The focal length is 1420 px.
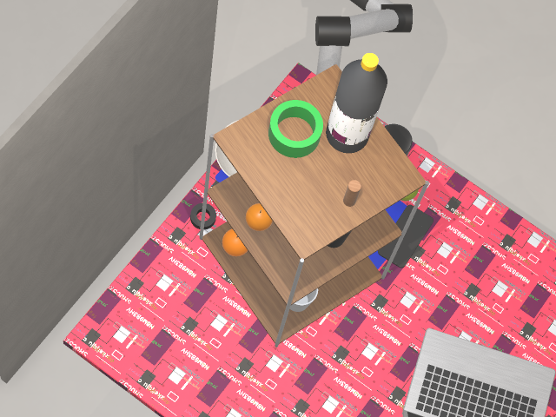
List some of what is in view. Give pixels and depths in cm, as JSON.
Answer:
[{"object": "phone", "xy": [410, 238], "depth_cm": 340.6}, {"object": "laptop", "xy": [474, 381], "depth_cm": 328.0}]

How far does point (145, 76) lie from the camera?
347.3 centimetres

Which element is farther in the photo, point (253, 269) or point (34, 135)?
point (253, 269)

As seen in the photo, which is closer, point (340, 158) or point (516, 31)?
point (340, 158)

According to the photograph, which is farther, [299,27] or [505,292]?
[299,27]

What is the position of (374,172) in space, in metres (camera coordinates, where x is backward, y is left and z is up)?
(-2.847, -0.194, 0.072)

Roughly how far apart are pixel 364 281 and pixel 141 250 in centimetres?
53.0

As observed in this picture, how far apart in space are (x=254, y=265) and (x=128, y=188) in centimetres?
73.5

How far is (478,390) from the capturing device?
3272mm

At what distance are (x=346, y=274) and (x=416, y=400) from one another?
34.0cm

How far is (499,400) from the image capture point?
3.267m

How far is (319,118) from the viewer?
282.8 cm

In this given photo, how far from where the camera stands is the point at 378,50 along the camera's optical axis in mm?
4653

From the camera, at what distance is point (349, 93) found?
2.643m

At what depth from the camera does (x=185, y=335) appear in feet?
10.739

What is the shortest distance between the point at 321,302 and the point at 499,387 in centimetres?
45.3

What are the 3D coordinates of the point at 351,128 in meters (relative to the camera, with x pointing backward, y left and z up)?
(-2.752, -0.142, 0.155)

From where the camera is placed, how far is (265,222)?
3.037 metres
